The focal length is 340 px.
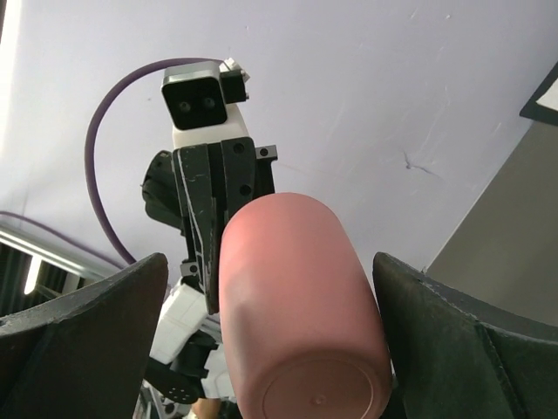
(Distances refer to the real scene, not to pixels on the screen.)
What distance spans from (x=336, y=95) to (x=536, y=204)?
1.229 feet

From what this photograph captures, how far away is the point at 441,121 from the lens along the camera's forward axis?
65.0cm

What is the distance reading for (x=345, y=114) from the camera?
66.3 cm

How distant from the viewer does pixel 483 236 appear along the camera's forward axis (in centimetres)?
55.6

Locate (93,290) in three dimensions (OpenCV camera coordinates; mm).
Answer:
(-54, 23, 99)

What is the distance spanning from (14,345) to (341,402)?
0.093 meters

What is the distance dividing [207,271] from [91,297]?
3.66 inches

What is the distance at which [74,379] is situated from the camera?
7.9 cm

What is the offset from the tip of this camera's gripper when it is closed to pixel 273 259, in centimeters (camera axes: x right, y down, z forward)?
(0.1, -0.2, -1.5)

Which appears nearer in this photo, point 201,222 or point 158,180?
point 201,222

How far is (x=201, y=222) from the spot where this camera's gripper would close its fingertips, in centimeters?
7.7

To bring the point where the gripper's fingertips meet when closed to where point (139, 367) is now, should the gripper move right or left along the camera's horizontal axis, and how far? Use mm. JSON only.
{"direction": "left", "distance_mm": 44}

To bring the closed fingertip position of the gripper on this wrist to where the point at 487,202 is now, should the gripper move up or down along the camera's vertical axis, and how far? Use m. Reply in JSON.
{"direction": "up", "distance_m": 0.036}

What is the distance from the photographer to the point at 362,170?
70.1 centimetres

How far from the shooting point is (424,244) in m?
0.747

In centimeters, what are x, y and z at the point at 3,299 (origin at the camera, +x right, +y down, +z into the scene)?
(-145.5, 46.1, 178.1)

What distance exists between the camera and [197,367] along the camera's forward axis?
0.496 meters

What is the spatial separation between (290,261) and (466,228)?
584mm

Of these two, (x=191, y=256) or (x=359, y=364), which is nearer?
(x=359, y=364)

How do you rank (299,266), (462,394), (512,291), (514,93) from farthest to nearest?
(514,93), (512,291), (299,266), (462,394)

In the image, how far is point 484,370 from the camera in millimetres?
70

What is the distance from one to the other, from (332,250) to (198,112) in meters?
0.166

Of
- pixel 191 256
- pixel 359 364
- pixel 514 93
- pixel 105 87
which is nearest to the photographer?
pixel 359 364

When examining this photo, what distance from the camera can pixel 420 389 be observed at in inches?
3.98

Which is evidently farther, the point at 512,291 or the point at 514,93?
the point at 514,93

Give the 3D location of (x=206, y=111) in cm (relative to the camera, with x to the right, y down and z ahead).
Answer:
(-5.4, -7.5, 25.3)
